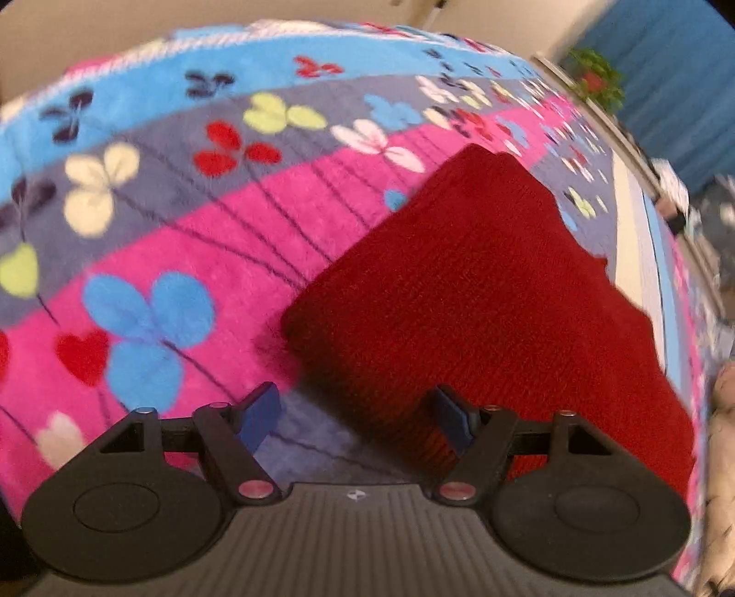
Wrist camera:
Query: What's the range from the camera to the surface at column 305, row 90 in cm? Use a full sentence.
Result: From the lens, the surface at column 305, row 90 is about 27.7 cm away.
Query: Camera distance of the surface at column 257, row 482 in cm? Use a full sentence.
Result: From the look of it, the surface at column 257, row 482 is 6.1 cm from the camera.
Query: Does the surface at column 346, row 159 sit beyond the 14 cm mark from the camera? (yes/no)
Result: Yes.
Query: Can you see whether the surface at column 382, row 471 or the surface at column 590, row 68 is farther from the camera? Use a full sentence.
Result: Between the surface at column 590, row 68 and the surface at column 382, row 471, the one that lies farther from the camera is the surface at column 590, row 68.
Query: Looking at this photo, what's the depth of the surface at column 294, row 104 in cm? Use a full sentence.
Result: The surface at column 294, row 104 appears at a camera distance of 26.0 cm.
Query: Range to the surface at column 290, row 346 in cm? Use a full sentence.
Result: From where the picture was taken, the surface at column 290, row 346 is about 17.1 cm away.
